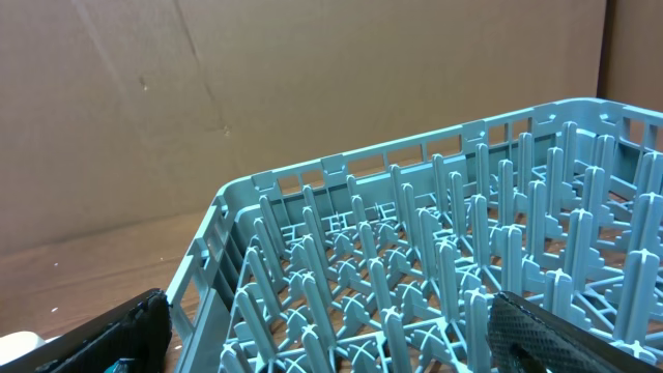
Which is more close to camera, point <221, 327> or point <581, 350>?
Point <581, 350>.
is point <433, 347> nearer to camera compared to point <237, 177>
Write 1 for yes and 0 for no.
1
What's the distance between point <221, 327> and point <201, 74>? Roughly is fine.
404 millimeters.
Is point <177, 249> less than 210 millimeters out from the lens? Write 1 for yes and 0 for no.
0
What's the range from the camera to point <517, 254>? Roughly is fine.
261 millimeters.
